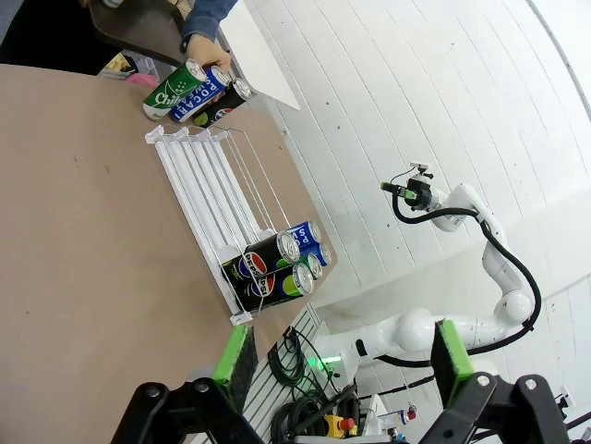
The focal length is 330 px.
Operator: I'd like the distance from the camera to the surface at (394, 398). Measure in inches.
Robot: Roughly 82.4 inches from the viewpoint.
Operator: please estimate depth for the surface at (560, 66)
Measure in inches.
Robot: I'd estimate 57.8 inches.
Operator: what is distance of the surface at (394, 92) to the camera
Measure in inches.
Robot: About 74.8 inches from the camera.
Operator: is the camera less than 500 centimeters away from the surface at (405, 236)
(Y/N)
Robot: Y
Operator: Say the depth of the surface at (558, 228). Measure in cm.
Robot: Somewhere near 165.5 centimeters.
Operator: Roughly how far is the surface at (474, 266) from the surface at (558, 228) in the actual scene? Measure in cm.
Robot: Just about 63.9 centimeters.
